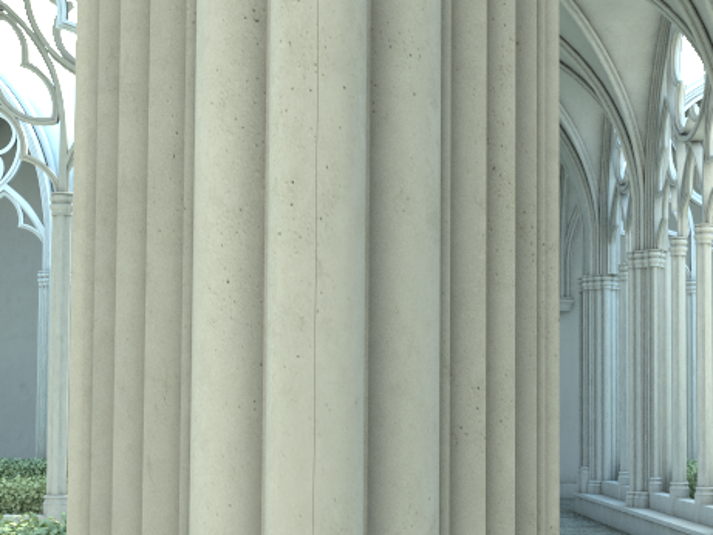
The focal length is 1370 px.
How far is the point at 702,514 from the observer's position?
53.7 ft

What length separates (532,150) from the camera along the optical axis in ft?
6.52

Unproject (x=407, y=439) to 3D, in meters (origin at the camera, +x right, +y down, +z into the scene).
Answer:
(0.07, 0.22, 1.77)

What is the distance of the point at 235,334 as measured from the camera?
178cm

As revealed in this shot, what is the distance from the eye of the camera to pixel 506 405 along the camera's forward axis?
1905mm

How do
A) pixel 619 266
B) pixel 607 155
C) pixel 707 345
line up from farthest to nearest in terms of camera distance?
pixel 607 155, pixel 619 266, pixel 707 345

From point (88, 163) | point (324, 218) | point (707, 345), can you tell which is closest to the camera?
point (324, 218)

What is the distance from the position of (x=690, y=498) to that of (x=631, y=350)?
2.40 metres

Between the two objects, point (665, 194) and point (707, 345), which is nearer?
point (707, 345)

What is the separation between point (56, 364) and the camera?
14.9 meters

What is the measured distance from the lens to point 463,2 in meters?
1.93

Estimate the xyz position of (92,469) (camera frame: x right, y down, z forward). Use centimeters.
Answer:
(-37, 28, 193)

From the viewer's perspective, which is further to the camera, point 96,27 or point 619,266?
point 619,266

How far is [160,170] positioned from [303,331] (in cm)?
36

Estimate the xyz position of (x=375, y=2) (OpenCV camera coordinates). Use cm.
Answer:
(3, -35, 183)

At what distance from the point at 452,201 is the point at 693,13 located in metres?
14.3

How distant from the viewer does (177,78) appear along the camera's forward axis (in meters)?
1.92

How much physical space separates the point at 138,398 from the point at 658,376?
1814 centimetres

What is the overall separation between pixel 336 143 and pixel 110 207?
41 centimetres

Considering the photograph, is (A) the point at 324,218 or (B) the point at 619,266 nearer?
(A) the point at 324,218

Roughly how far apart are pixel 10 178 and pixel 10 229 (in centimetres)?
432

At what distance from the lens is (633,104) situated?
19.7 metres

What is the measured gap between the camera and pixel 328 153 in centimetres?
172
